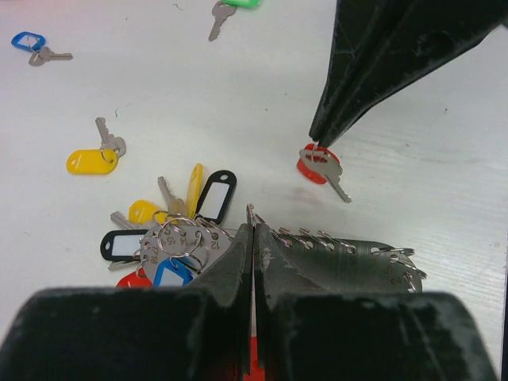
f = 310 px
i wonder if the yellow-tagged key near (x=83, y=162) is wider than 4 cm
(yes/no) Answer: No
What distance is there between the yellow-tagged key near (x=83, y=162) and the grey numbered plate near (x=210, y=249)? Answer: Straight line: 15.8 cm.
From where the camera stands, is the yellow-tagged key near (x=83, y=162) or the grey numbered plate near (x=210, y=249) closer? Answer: The grey numbered plate is nearer.
